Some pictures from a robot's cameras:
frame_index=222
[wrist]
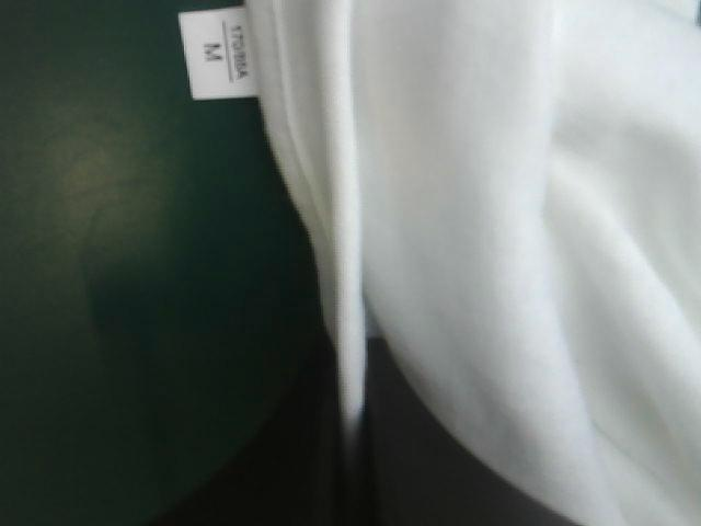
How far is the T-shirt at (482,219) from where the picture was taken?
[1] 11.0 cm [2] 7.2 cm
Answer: 1
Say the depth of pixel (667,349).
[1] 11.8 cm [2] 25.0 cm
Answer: 1
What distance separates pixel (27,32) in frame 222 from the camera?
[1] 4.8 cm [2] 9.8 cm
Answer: 2
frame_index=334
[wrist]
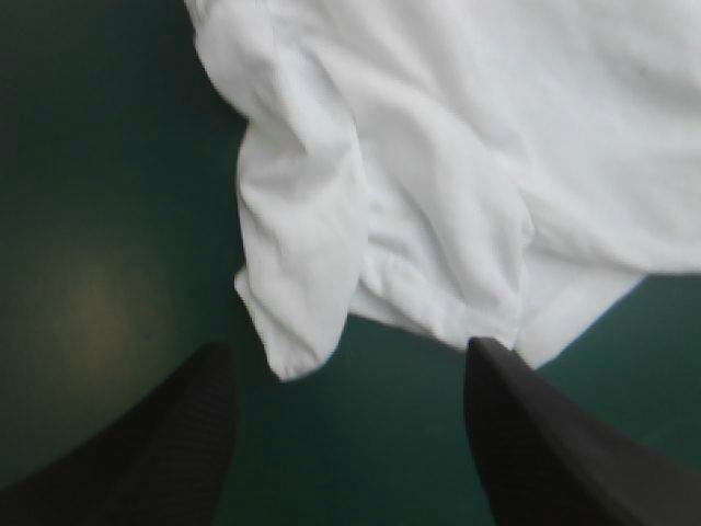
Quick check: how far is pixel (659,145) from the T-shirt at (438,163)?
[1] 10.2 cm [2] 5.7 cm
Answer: 1
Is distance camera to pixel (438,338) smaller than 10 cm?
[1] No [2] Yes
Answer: 1
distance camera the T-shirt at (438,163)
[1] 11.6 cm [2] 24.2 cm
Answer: 2
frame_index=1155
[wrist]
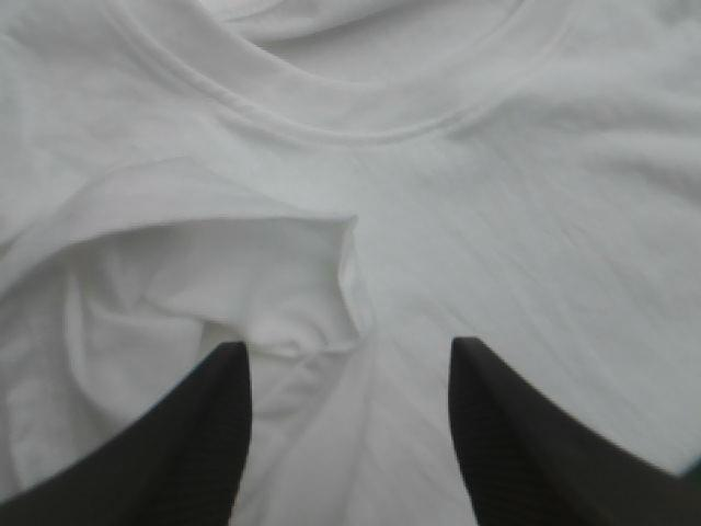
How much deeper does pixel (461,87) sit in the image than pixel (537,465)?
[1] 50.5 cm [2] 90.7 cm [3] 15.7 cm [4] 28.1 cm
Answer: 3
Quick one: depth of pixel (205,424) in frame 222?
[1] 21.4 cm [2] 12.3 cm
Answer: 2
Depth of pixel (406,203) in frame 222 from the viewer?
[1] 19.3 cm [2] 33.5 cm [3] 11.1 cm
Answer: 3
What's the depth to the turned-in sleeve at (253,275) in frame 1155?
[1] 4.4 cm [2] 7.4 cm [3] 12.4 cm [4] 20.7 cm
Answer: 4
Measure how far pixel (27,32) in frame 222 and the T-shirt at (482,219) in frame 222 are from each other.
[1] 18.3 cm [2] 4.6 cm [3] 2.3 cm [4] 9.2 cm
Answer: 4
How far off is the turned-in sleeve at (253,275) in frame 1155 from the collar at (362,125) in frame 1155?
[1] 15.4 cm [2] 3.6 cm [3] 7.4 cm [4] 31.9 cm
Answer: 3
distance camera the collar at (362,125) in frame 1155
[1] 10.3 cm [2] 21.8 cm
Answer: 2
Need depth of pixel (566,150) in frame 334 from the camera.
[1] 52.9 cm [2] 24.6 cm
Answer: 2
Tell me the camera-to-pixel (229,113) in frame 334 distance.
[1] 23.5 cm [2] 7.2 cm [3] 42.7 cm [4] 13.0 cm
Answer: 1
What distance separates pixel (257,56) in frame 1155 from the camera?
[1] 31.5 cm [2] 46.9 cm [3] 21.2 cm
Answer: 3
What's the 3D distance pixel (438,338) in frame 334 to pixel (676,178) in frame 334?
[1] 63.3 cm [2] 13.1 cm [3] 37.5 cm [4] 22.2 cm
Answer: 2
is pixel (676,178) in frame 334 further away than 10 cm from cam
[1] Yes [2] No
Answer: 1
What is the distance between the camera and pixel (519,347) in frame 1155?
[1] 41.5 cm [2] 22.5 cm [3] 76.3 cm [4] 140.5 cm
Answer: 2
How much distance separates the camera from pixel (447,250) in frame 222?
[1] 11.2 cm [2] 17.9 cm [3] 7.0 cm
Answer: 1
